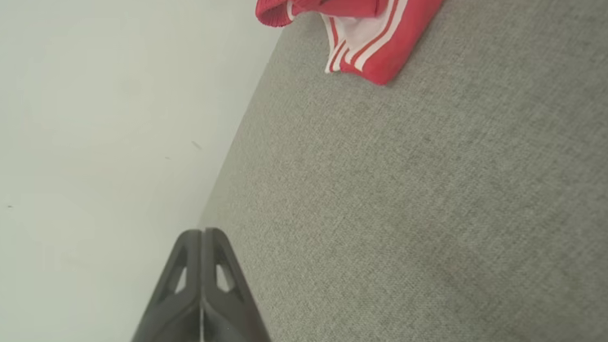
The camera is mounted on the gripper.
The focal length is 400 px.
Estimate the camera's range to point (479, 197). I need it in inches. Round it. 7 inches
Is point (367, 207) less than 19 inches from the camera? yes
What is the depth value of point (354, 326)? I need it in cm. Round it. 20 centimeters
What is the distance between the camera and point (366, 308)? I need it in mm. 196 millimeters
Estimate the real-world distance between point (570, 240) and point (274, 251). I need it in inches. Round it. 7 inches
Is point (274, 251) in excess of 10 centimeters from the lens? yes
